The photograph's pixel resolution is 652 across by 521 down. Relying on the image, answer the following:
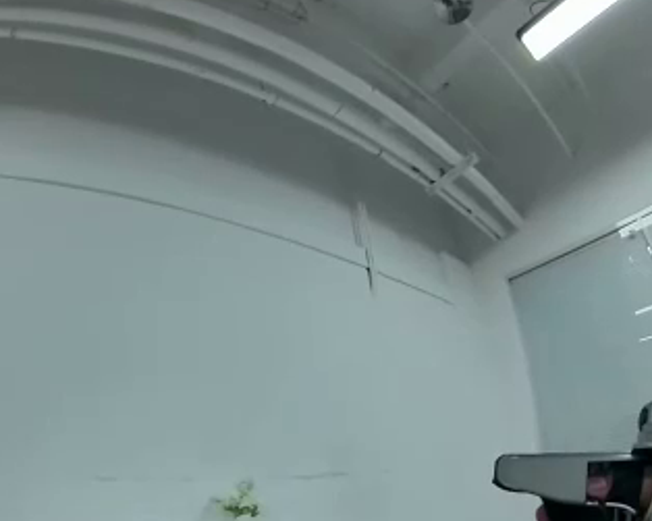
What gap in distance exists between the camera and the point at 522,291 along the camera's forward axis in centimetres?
271.9

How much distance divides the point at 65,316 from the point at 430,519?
6.638 ft

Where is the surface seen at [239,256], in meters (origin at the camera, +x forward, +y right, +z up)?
(1.435, -0.388, 0.030)

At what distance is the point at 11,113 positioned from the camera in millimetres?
1127

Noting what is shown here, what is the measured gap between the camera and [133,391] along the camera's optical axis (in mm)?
833

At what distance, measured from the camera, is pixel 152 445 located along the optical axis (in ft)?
2.532

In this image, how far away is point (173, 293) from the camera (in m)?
1.125

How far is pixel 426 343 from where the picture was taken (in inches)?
80.19

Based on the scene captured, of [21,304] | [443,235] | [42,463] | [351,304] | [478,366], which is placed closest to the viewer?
[42,463]

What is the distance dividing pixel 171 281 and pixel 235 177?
80.6cm

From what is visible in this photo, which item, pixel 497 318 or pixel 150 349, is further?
pixel 497 318

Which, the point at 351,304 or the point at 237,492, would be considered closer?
the point at 237,492

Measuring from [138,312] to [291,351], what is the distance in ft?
2.200

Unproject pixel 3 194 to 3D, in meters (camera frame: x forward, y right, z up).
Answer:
(0.895, -1.235, 0.391)

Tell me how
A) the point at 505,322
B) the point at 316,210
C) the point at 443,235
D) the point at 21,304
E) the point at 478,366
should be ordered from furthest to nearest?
1. the point at 443,235
2. the point at 505,322
3. the point at 478,366
4. the point at 316,210
5. the point at 21,304

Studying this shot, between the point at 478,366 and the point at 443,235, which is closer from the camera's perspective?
the point at 478,366

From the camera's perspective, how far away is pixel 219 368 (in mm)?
1075

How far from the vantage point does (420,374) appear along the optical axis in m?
1.845

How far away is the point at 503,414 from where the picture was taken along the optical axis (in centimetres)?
235.7

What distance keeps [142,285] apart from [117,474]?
0.704 metres

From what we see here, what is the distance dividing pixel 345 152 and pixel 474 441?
2.370m

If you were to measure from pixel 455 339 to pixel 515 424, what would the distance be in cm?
91.3

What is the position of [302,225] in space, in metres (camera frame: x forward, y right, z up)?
(1.846, -0.130, 0.201)
